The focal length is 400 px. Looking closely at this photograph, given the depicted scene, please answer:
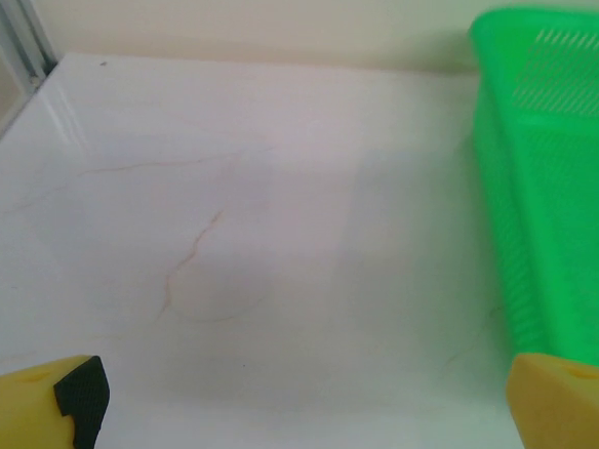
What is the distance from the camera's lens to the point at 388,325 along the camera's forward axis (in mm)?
257

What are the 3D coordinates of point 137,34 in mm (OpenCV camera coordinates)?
(-178, -210, 441)

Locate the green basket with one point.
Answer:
(545, 185)

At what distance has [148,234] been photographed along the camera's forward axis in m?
0.294

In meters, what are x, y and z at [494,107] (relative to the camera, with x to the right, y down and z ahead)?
(0.123, -0.074, 0.252)

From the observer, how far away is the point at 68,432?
8.1cm

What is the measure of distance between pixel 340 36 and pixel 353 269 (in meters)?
0.281

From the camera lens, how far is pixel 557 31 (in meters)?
0.346

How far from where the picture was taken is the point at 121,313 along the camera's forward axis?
255 mm

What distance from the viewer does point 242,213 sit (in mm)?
309

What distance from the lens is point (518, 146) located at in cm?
22.2

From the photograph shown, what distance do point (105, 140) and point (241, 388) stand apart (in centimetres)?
25.1

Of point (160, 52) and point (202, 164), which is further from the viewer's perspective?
point (160, 52)

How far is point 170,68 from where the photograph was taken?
1.410 ft

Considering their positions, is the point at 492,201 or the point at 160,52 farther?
the point at 160,52

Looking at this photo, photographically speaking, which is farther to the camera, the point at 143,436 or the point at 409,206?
the point at 409,206

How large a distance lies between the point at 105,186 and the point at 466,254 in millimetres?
283

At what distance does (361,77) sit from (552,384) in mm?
401
